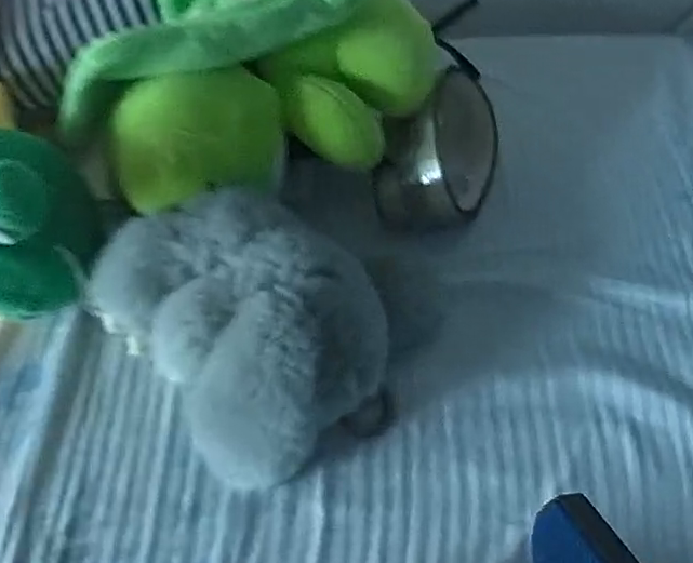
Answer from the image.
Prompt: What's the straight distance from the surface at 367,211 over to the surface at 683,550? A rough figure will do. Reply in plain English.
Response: It comes to 10 inches.

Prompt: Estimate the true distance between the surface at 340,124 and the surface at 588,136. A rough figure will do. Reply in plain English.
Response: Just about 8 inches.

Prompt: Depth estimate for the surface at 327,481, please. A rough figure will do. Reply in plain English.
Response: About 11 inches.

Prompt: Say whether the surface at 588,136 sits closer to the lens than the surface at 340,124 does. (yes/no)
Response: no

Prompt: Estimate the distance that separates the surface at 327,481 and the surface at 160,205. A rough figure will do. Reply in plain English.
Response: ~6 inches

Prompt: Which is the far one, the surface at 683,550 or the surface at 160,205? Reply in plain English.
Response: the surface at 160,205

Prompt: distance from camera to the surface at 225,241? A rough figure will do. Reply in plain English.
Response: I'd estimate 11 inches.

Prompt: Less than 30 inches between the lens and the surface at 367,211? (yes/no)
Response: yes

